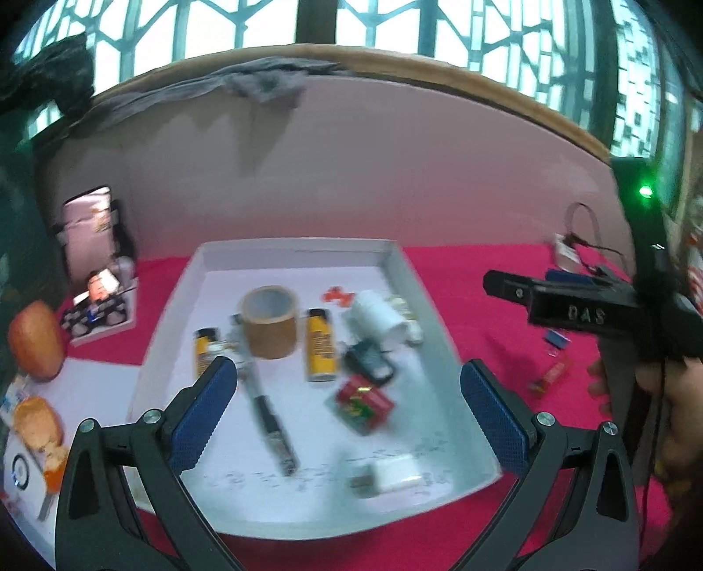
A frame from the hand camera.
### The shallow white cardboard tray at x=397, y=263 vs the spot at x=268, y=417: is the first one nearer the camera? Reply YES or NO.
NO

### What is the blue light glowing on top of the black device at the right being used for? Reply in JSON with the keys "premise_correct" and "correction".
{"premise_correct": false, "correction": "The glowing light on the black device is green, not blue."}

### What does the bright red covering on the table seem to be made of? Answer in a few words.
Fabric or felt-like cloth

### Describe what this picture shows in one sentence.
A black two-fingered gripper reaches toward a white tray of assorted small items, including a roll of tape, on a red-covered table, with a phone on the left and a black device held by a hand on the right.

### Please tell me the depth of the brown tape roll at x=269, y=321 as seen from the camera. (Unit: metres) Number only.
0.208

